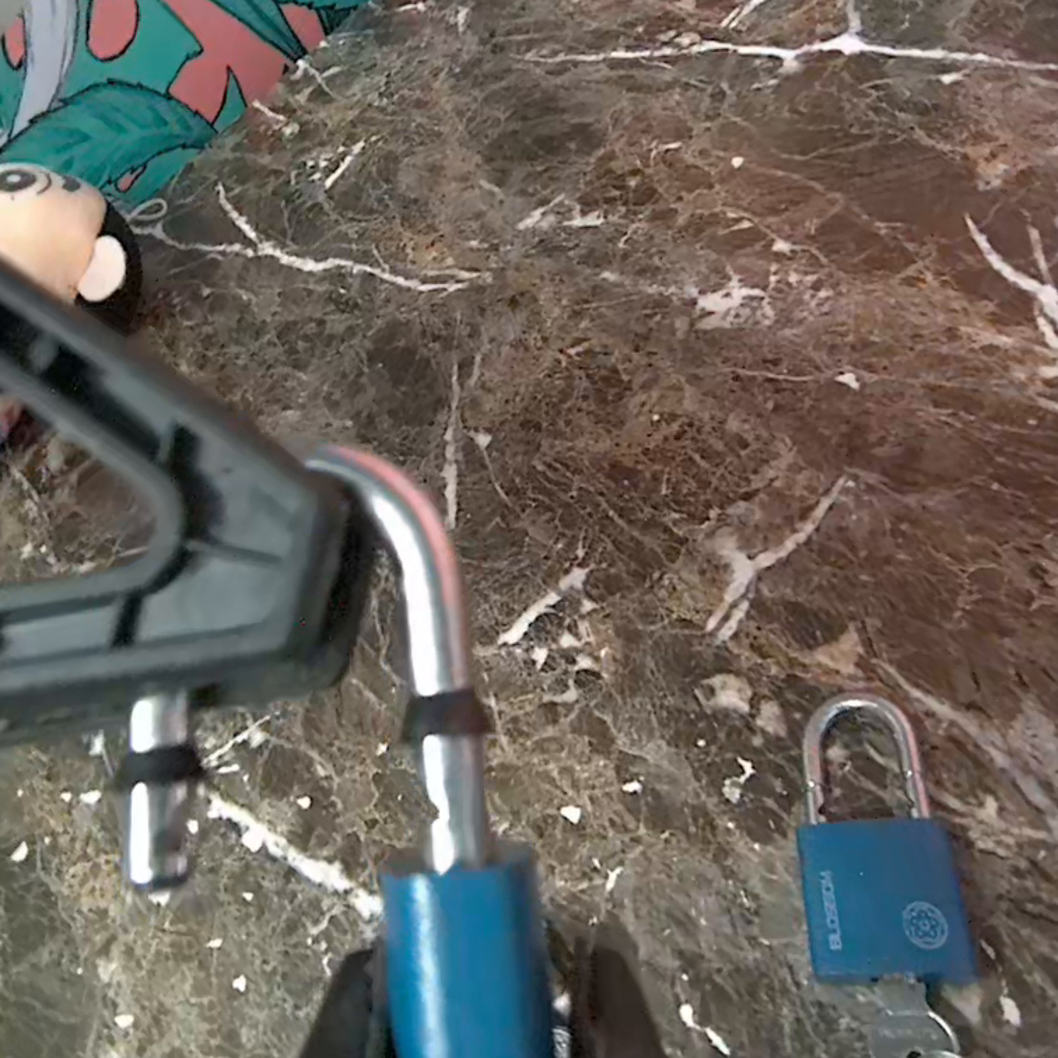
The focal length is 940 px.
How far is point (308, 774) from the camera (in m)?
0.328
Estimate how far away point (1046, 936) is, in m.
0.229
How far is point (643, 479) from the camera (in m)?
0.350
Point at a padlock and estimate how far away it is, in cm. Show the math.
Location: (880, 878)
Edge pixels: (860, 695), (895, 974)
Size in the image = sqrt((895 - 860)**2 + (974 - 695)**2) = 281 px
Physical size ~ 7.1 cm
Distance = focal length * physical size / size in the image = 940 * 7.1 / 281 = 23.8 cm
